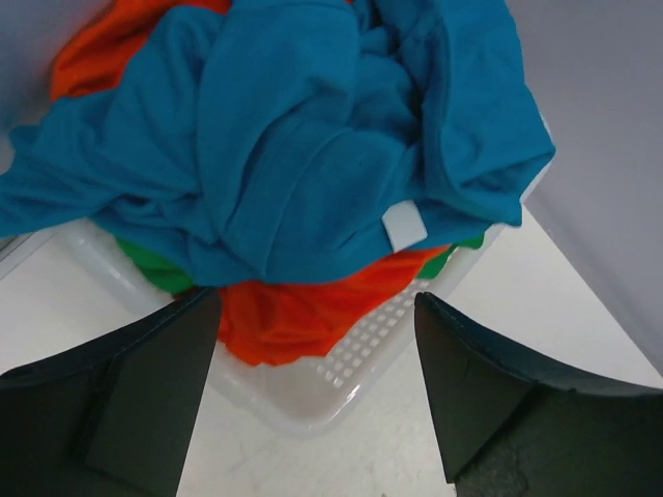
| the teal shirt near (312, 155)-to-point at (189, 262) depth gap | 0.052 metres |
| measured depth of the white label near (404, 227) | 0.220 metres |
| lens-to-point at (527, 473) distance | 0.068 metres |
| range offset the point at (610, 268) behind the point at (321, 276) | 0.283 metres |
